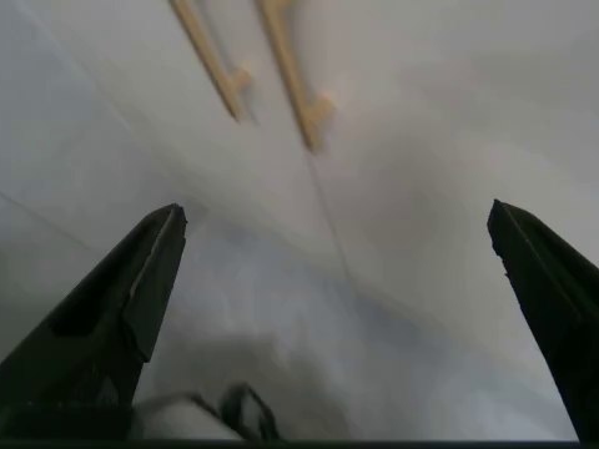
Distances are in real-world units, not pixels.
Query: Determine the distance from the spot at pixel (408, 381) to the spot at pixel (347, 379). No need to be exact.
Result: 11 centimeters.
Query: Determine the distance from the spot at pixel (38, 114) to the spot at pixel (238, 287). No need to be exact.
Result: 49 centimeters.
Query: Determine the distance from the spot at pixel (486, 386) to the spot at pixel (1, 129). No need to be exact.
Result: 88 centimeters.
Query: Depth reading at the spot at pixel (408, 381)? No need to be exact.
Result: 74 centimeters.
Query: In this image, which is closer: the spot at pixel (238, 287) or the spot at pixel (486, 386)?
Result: The spot at pixel (486, 386).
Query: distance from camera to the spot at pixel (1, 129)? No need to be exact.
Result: 60 centimeters.
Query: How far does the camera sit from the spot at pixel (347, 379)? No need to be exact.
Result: 77 centimeters.
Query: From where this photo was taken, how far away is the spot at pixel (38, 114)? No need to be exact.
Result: 63 centimeters.
